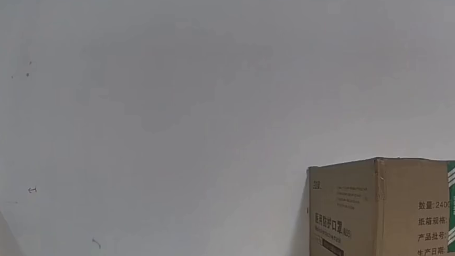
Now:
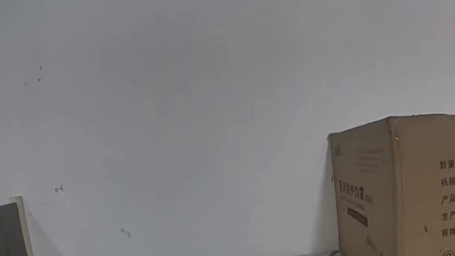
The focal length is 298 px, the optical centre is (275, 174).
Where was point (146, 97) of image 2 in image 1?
[134, 109]
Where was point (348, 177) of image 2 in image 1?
[326, 210]
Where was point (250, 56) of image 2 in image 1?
[241, 83]
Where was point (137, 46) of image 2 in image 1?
[131, 57]
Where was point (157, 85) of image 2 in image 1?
[146, 99]
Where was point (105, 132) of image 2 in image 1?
[88, 139]
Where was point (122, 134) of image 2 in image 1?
[104, 143]
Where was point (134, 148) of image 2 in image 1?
[114, 159]
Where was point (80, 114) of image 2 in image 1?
[64, 117]
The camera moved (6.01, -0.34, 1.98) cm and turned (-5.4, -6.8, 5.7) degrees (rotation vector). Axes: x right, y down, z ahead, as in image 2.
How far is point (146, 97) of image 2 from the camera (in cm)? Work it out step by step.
In image 1: (134, 109)
Lens distortion: too large to triangulate
Depth ≈ 118.1 cm
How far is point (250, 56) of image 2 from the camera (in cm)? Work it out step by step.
In image 1: (241, 83)
Lens distortion: too large to triangulate
Depth ≈ 120.0 cm
